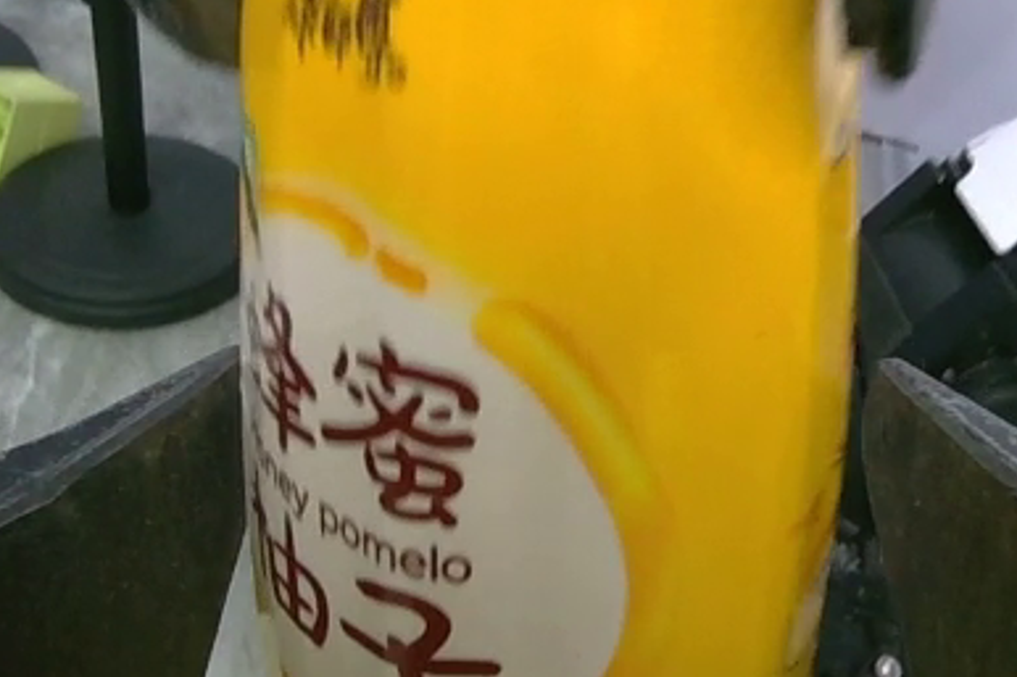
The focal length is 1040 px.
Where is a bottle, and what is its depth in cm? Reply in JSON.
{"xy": [551, 80], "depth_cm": 6.7}
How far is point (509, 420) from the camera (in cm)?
7.6
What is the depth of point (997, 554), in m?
0.094
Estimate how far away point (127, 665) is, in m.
0.103
